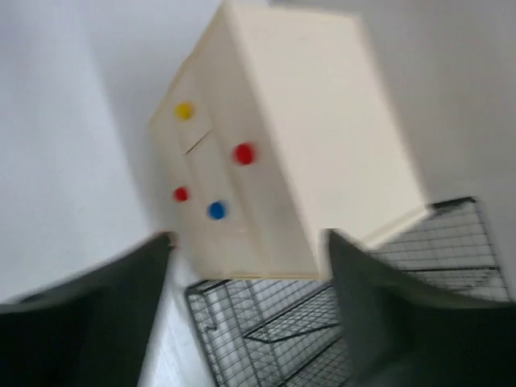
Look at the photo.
the red knob at (244, 155) width across = 0.019 m
the red knob at (244, 155) → the yellow cap at (185, 108) length = 0.112 m
